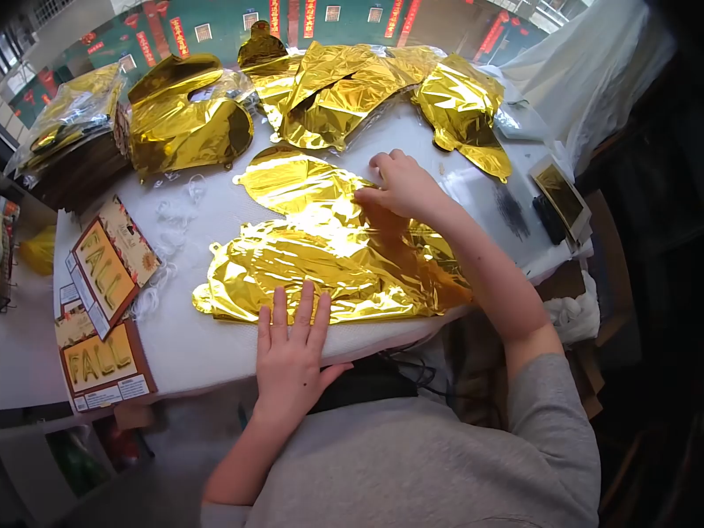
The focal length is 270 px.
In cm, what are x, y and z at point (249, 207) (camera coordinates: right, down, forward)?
(-14.6, -8.4, 36.8)

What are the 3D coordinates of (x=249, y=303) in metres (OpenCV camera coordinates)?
(-0.132, 0.051, 0.330)

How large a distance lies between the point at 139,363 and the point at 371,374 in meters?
0.392

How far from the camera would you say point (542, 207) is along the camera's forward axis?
45.9 centimetres

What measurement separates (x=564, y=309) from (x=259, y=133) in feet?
2.721

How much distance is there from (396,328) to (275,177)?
28.1cm

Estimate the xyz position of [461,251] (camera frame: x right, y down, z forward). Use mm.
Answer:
(133, -17, 312)

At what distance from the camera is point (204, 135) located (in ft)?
1.105

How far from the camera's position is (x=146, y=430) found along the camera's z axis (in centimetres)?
65.9

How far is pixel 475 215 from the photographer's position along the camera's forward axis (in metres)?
0.433

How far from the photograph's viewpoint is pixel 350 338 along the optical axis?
13.67 inches

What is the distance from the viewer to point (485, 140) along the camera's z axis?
0.477 m

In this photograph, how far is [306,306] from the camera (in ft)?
1.108

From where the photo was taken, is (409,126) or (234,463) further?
(409,126)

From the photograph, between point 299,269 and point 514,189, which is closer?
point 299,269

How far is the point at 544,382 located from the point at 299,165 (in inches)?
17.40

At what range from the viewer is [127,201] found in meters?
0.329

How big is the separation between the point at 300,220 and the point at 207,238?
0.138 metres

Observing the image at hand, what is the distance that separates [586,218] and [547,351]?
0.478 metres

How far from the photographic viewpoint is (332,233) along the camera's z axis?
0.377m
